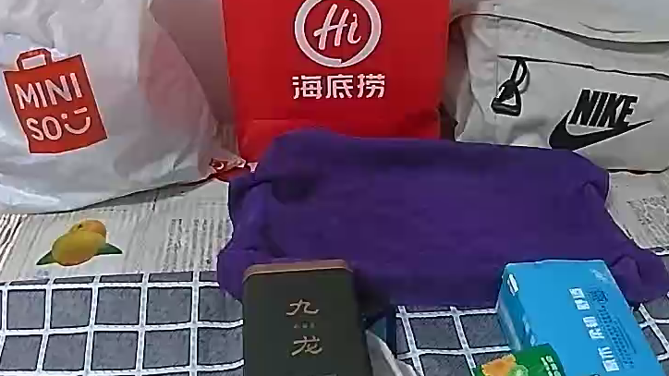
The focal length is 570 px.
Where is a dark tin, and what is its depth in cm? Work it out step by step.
Location: (307, 353)
Edges: (243, 360), (369, 356)
Apparent span = sqrt((369 - 243)^2 + (360 - 356)^2) = 126 px
Real span ≈ 7.8 cm
Distance from the camera = focal length * real span / apparent span = 570 * 7.8 / 126 = 35.3 cm
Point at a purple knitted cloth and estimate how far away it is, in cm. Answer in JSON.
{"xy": [431, 214], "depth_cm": 55.4}
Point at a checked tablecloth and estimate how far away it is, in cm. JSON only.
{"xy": [99, 344], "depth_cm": 40.5}
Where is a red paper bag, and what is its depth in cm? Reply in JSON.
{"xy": [339, 20], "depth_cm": 52.9}
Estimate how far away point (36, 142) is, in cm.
46.7
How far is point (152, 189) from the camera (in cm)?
57.6
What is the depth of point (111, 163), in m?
0.501
